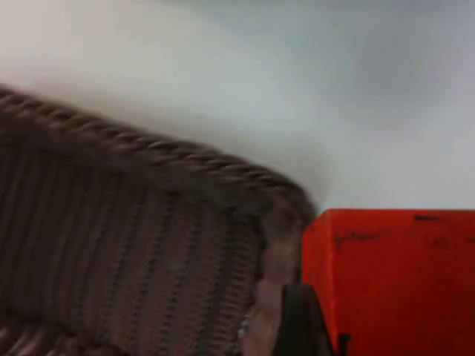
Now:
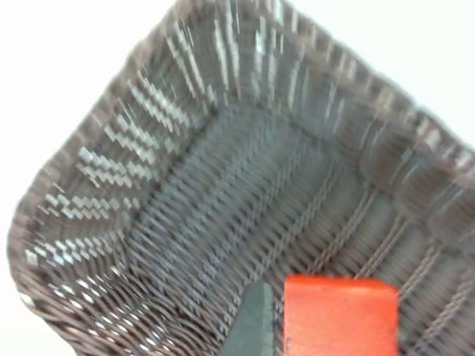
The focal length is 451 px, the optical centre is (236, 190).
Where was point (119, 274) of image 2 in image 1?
out of view
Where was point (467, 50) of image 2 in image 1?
[151, 46]
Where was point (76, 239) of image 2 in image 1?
out of view
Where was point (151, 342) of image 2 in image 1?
out of view
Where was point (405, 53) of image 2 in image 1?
[111, 64]
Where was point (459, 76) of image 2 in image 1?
[152, 66]
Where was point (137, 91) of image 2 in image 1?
out of view
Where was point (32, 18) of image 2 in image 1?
out of view
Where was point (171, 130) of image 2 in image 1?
out of view
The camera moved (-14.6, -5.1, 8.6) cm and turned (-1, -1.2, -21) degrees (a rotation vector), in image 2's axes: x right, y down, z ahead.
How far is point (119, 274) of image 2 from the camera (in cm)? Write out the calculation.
Same point in image 1: out of view, so can't triangulate
Depth: about 27.3 cm
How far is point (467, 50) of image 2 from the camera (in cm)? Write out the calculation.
Same point in image 1: (151, 46)
Lens distortion: small
Corrected for the turn = (151, 46) rotated by (1, 1.2, 21) degrees = (219, 18)
Parallax in x = 219 - 467 = -248 px
Pixels from centre = 219 - 236 = -17 px
Depth = (focal length * move right - pixels from centre * move ahead) / parallax = (451 * (-14.6) - (-17) * 8.6) / (-248) = (-6584.6 - (-146.2)) / (-248) = -6438.4 / (-248) = 26.0 cm
